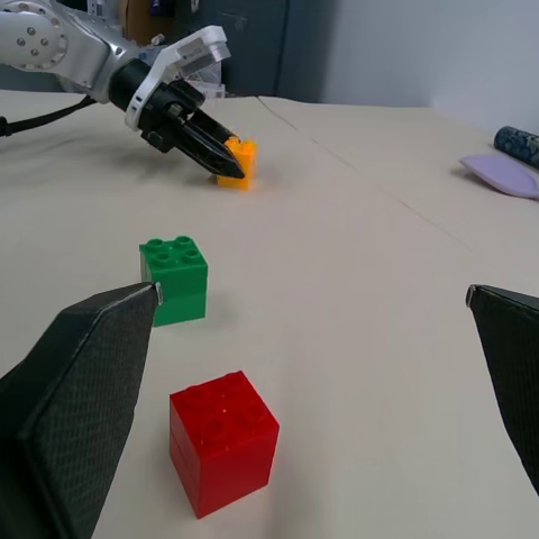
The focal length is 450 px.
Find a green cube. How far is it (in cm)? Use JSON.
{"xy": [174, 264], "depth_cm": 23.5}
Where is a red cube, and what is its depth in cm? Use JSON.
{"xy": [224, 429], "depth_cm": 15.2}
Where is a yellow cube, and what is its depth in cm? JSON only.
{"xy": [244, 151], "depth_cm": 40.1}
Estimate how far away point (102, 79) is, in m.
0.374
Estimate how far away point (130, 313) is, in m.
0.085
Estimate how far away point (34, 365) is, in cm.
6.2
